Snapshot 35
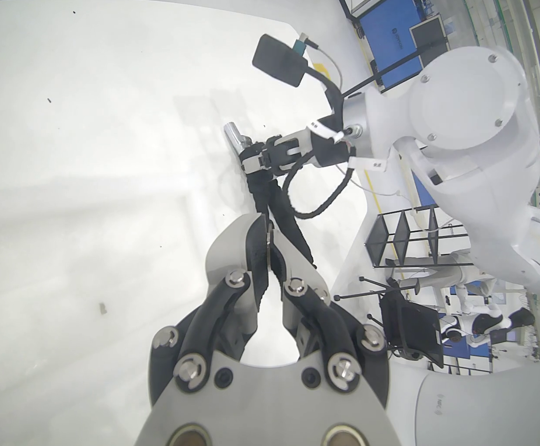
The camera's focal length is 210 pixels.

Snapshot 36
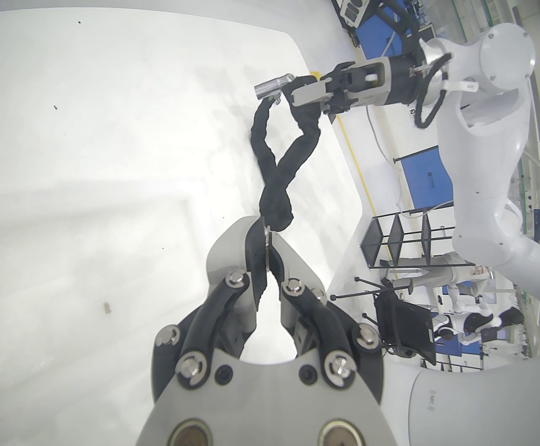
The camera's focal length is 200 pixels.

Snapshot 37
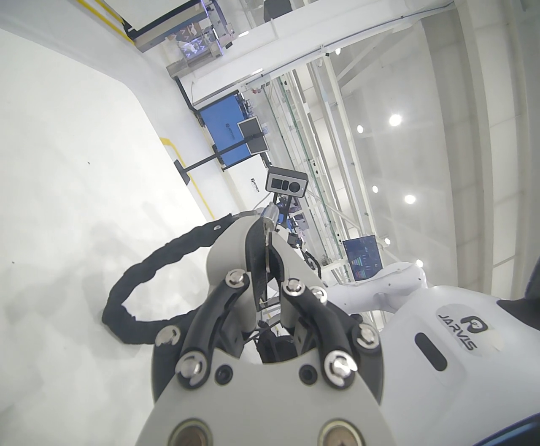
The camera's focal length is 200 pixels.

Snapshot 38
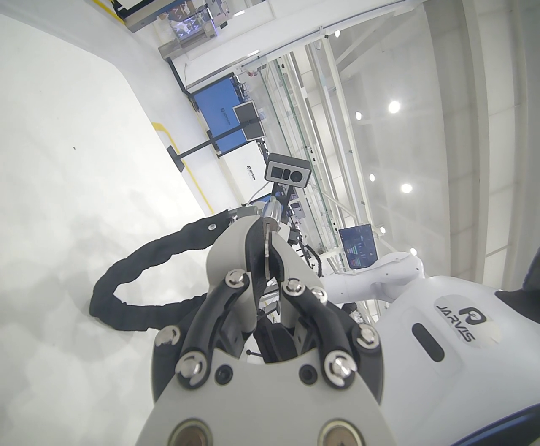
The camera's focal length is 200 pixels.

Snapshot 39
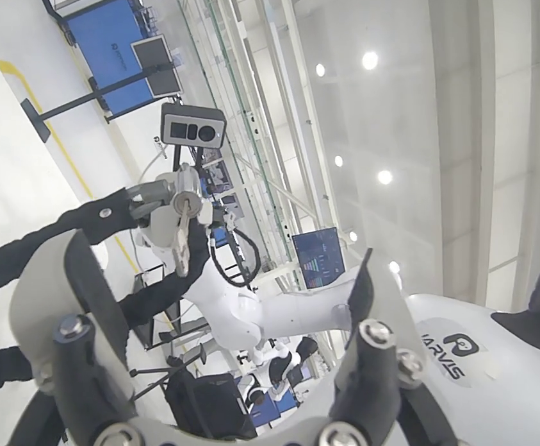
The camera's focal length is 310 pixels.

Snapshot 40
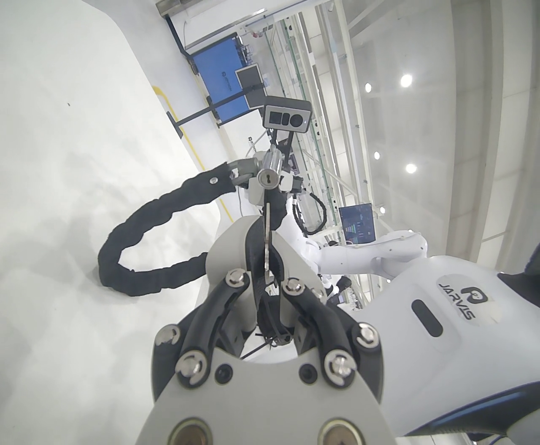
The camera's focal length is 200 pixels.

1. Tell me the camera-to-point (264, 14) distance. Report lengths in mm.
~3228mm
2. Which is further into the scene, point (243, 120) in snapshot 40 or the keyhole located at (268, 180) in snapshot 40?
point (243, 120) in snapshot 40
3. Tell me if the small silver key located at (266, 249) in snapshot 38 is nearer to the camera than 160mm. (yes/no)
yes
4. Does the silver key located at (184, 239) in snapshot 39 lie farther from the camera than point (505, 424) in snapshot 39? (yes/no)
no
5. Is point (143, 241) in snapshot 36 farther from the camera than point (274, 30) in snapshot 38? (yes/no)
no
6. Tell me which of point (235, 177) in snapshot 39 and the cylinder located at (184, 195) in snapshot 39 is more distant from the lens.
point (235, 177) in snapshot 39
